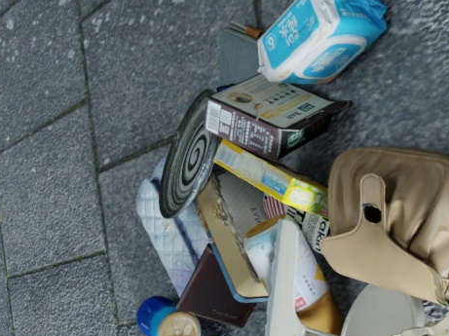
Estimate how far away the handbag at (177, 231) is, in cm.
125.3
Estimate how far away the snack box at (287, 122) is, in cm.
101.7
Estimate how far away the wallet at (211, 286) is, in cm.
118.0
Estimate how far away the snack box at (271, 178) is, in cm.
101.0
